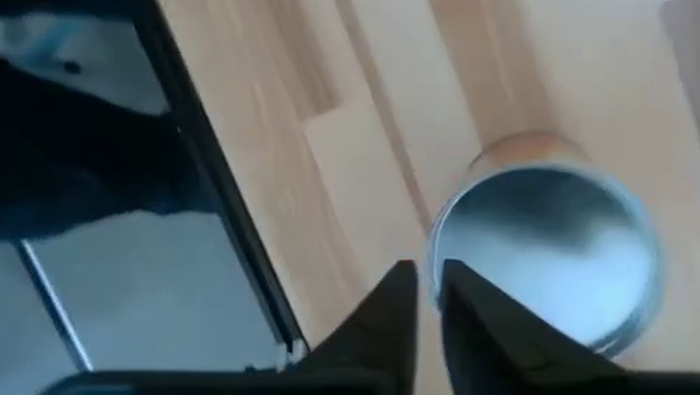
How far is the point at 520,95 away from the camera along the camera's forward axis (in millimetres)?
210

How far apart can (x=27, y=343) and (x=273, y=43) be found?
1.489 m

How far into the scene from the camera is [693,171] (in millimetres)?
192

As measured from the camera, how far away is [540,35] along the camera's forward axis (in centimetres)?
20.1

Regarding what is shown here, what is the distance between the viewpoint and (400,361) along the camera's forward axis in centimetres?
6.1

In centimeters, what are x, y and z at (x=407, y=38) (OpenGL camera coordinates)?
(2.8, 7.7, -22.1)

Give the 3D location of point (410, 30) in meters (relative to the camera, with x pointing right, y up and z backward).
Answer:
(0.030, 0.081, -0.220)

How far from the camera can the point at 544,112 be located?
208mm

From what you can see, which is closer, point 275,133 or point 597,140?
point 597,140

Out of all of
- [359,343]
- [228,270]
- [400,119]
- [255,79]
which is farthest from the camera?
[228,270]

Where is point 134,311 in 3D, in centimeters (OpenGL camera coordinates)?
(-51.7, -27.4, -113.1)

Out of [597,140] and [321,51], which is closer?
[597,140]

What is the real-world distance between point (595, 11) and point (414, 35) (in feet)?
0.264

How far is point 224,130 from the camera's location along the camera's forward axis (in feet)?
0.885

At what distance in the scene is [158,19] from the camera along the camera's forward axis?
0.878 feet

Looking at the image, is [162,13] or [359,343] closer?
[359,343]

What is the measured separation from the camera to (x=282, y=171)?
0.264 metres

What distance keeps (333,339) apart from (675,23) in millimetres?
203

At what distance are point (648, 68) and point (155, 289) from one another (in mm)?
1099

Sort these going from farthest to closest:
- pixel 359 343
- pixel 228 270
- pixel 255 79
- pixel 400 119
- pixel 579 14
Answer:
pixel 228 270 > pixel 255 79 > pixel 400 119 > pixel 579 14 > pixel 359 343

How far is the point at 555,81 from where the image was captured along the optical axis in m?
0.203

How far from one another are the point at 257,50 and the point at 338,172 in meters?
0.079

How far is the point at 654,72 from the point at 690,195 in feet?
0.192
